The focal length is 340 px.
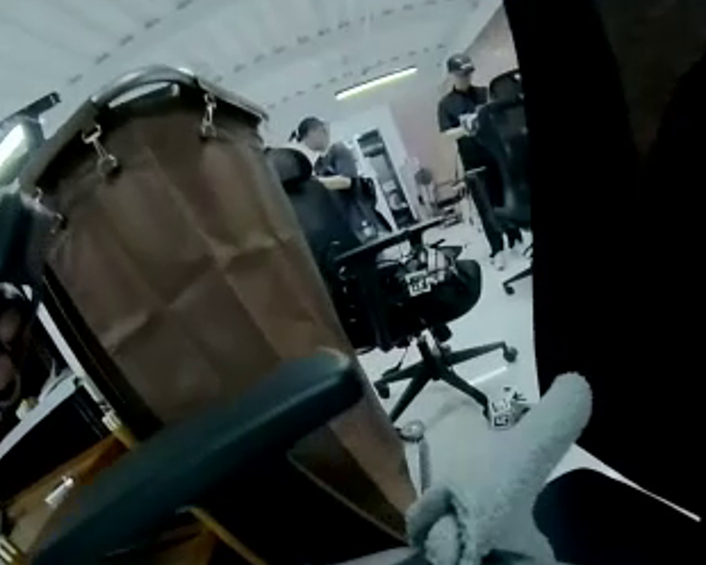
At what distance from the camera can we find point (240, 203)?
0.598m

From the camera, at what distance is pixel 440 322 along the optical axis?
1090mm

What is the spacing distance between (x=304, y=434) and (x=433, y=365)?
1.223 m

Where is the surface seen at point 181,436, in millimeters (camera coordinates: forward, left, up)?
(205, 113, -89)

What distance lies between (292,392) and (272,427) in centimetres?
2.2

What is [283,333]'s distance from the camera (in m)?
0.556

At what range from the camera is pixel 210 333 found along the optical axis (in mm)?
522

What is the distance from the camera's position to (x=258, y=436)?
0.182 meters

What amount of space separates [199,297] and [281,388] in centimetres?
36.4

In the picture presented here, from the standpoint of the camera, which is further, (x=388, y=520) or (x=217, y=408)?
(x=388, y=520)

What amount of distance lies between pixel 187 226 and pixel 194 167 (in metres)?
0.097

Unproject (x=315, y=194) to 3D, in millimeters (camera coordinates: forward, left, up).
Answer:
(1461, 154, 351)

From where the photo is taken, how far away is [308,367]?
0.207m

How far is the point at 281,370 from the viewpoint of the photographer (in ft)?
0.715

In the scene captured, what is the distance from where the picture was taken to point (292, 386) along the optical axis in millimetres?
195

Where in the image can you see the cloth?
(502, 456)
